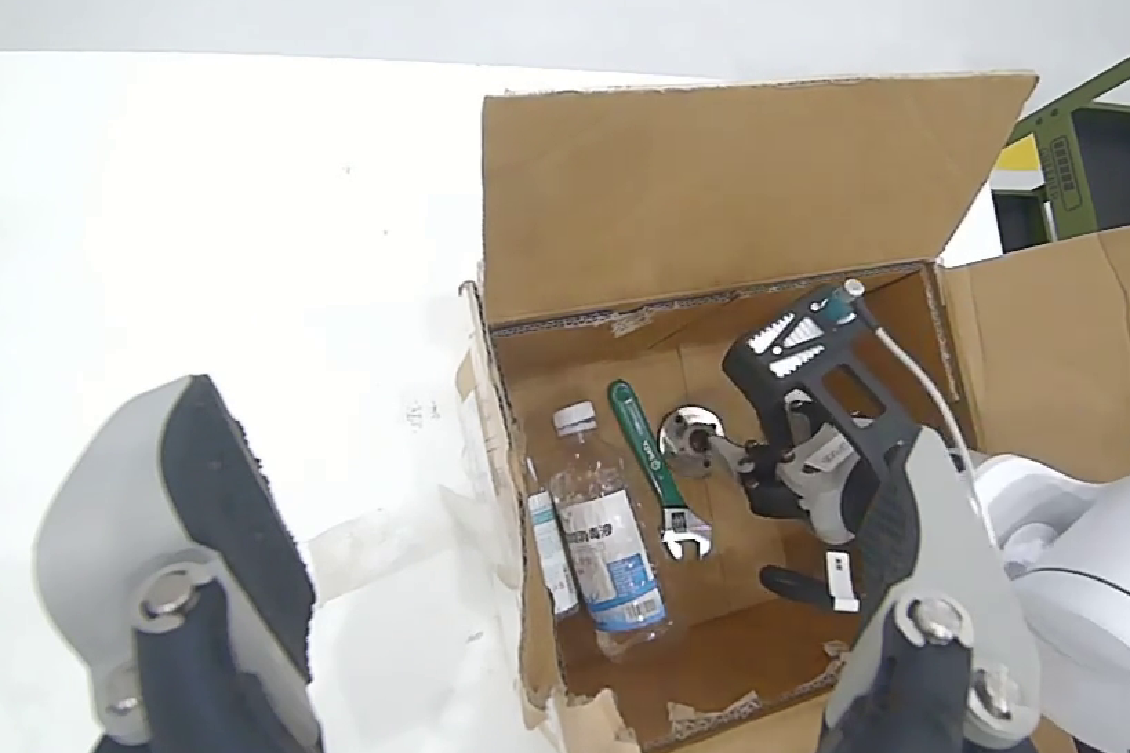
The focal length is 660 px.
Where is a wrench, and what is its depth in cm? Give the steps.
Location: (685, 531)
Endpoints: (608, 394), (698, 557)
Apparent size = √((698 − 608)² + (557 − 394)²) = 186 px
Physical size ≈ 14.8 cm
Distance = focal length × physical size / apparent size = 660 × 14.8 / 186 = 52.5 cm
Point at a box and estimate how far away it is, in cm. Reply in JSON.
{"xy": [649, 224], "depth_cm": 32.9}
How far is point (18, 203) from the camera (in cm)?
43.2
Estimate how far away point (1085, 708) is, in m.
0.243
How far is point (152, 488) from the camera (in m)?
0.087
